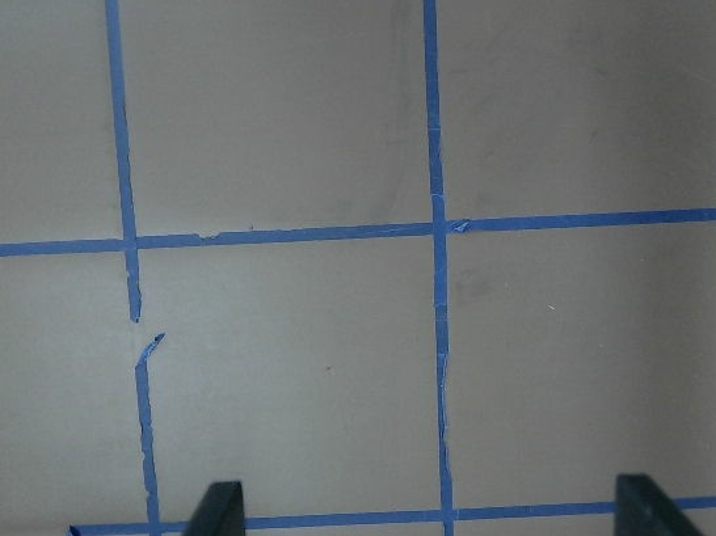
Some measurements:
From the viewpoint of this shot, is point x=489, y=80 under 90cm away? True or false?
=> True
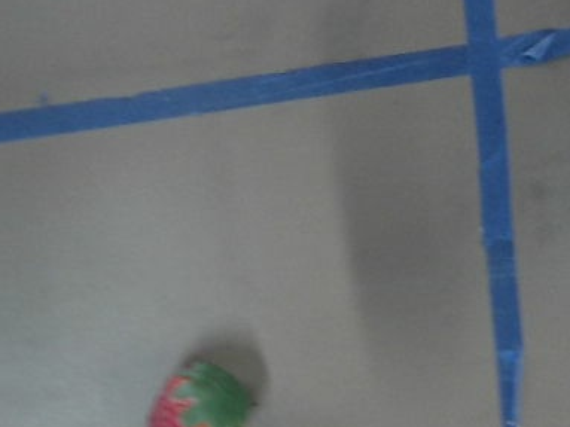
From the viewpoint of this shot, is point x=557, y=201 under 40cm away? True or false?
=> True
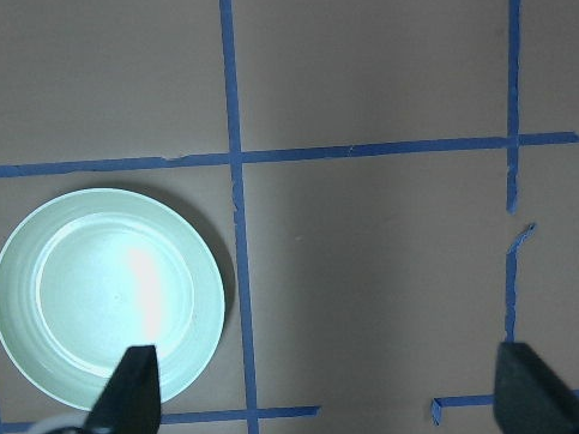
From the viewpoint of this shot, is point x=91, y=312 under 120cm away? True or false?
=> True
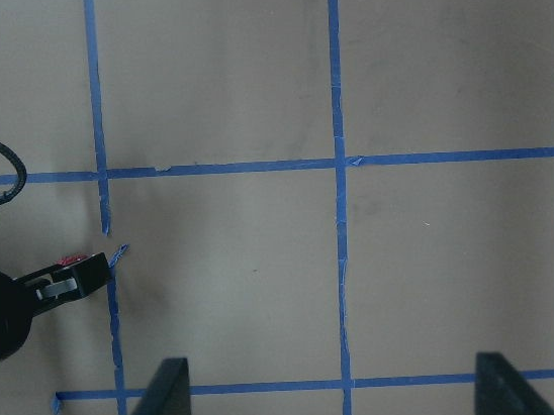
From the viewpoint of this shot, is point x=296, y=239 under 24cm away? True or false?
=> False
